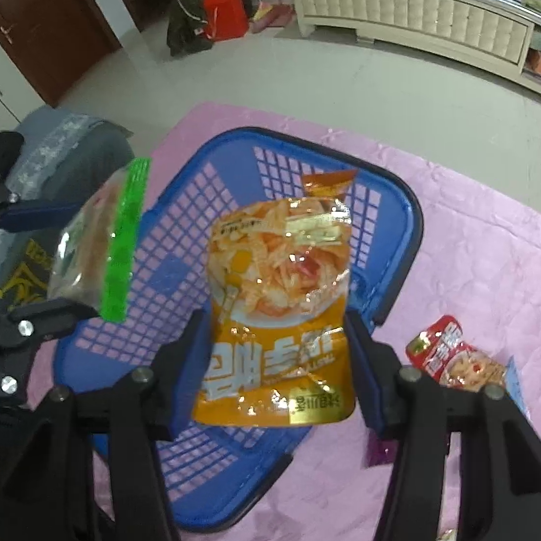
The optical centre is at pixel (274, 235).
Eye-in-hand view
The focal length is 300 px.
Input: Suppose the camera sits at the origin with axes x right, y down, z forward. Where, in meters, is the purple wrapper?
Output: (0.084, 0.177, 0.192)
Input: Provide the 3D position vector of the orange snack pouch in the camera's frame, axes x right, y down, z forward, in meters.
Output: (-0.001, 0.024, 0.121)
